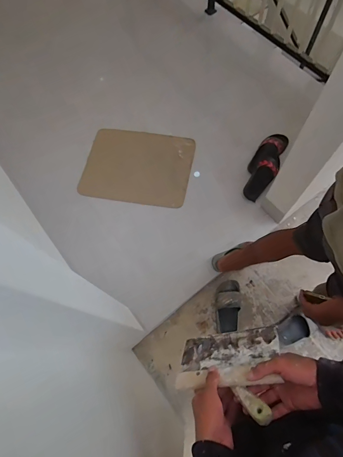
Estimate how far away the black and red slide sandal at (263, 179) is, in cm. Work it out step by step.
Edge pixels: (273, 158), (248, 200)
True size ≈ 24.6 cm
Apparent size = √((273 − 248)² + (200 − 158)²) = 49 px
Focal length ≈ 300 px
Distance from the camera = focal length × true size ÷ apparent size = 300 × 24.6 ÷ 49 = 150.6 cm
